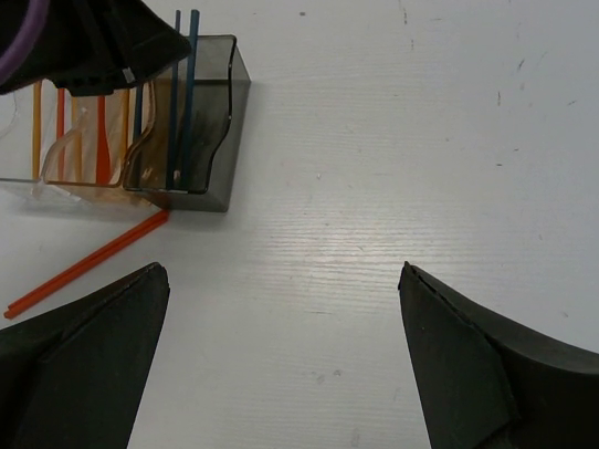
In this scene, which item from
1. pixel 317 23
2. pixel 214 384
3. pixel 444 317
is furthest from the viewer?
pixel 317 23

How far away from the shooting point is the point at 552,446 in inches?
2.46

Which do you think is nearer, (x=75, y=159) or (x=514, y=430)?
(x=514, y=430)

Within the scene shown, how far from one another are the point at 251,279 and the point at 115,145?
0.202m

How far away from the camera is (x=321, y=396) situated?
35.5 cm

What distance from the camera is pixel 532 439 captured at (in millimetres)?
66

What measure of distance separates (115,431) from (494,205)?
0.351m

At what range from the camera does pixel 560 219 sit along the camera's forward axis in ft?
1.188

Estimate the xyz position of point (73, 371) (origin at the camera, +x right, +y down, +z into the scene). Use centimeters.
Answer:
(-4.6, 3.0, 8.8)

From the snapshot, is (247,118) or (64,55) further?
(247,118)

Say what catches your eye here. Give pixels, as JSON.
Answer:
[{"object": "clear bin", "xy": [2, 165]}]

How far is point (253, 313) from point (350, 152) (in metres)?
0.176

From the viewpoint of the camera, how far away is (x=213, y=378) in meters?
0.374

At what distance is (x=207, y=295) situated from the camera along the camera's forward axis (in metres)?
0.398

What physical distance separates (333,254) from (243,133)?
158mm

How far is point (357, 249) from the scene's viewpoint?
1.266ft

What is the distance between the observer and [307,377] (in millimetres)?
361

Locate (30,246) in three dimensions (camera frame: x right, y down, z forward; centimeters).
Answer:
(-28.0, 2.3, 44.8)
